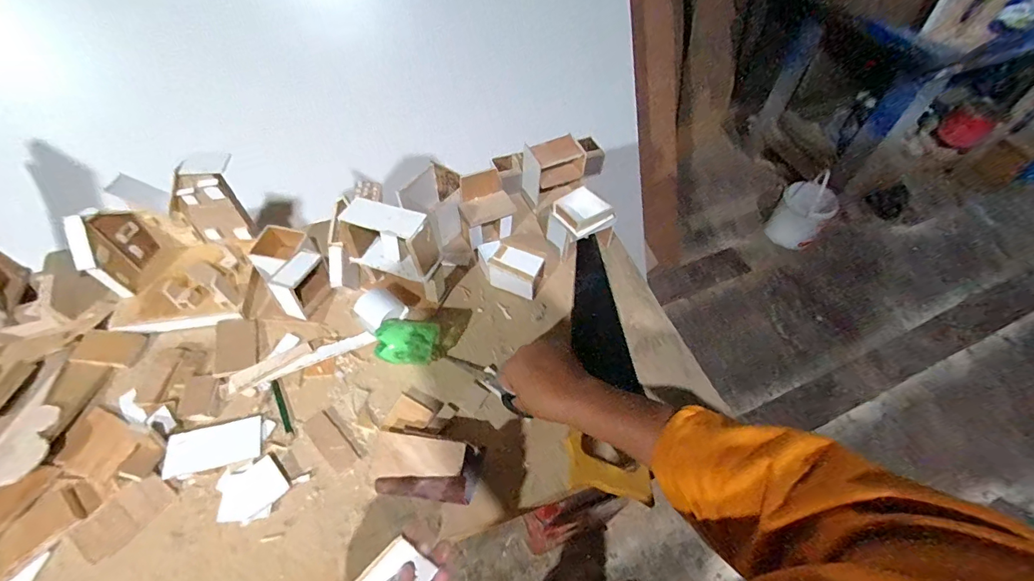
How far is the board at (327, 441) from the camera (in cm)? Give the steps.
Edges: (312, 416), (351, 467)
Physical size: about 7.8 cm
Apparent size = sqrt((351 - 312)^2 + (467 - 416)^2) = 64 px
Focal length: about 440 px
Depth = focal length * physical size / apparent size = 440 * 7.8 / 64 = 53.6 cm
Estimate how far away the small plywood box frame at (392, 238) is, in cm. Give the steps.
Edges: (339, 227), (439, 253)
Physical size: about 13.7 cm
Apparent size = sqrt((439 - 339)^2 + (253 - 227)^2) = 103 px
Depth = focal length * physical size / apparent size = 440 * 13.7 / 103 = 58.5 cm
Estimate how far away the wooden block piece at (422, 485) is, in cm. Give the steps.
Edges: (375, 479), (475, 492)
Physical size: about 11.6 cm
Apparent size = sqrt((475 - 375)^2 + (492 - 479)^2) = 101 px
Depth = focal length * physical size / apparent size = 440 * 11.6 / 101 = 50.5 cm
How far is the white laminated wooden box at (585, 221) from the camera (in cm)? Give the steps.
Edges: (546, 238), (606, 201)
Physical size: about 11.0 cm
Apparent size = sqrt((606 - 546)^2 + (238 - 201)^2) = 70 px
Depth = focal length * physical size / apparent size = 440 * 11.0 / 70 = 69.1 cm
